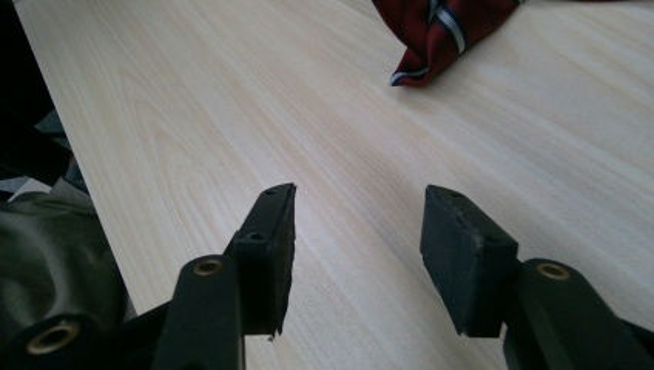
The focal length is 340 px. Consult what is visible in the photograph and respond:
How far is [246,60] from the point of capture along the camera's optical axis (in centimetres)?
22.2

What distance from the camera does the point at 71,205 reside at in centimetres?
33.1

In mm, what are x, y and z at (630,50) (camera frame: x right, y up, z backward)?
(127, 56, -140)

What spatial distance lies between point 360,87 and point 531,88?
0.082m

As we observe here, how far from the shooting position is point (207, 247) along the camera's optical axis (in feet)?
0.625

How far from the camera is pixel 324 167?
0.178 m

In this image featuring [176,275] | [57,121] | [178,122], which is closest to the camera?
[176,275]

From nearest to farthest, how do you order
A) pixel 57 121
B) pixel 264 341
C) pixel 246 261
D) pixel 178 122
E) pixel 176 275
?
1. pixel 246 261
2. pixel 264 341
3. pixel 176 275
4. pixel 178 122
5. pixel 57 121

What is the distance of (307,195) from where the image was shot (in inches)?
6.96

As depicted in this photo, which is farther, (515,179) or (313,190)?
(313,190)

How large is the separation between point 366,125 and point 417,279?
0.080m

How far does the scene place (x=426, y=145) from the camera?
0.160m

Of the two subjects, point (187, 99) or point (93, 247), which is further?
point (93, 247)

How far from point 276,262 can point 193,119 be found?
7.09 inches

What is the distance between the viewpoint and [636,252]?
0.395ft

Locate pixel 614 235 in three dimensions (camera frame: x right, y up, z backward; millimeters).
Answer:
(107, -19, -124)

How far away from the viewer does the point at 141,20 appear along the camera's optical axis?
0.929 feet

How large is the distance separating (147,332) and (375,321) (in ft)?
0.347

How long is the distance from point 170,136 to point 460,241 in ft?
0.689

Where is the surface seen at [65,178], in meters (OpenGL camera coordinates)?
(-0.276, 0.007, -0.352)

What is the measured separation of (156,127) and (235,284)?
0.209 metres

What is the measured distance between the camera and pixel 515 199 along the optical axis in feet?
0.458

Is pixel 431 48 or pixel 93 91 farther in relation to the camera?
pixel 93 91
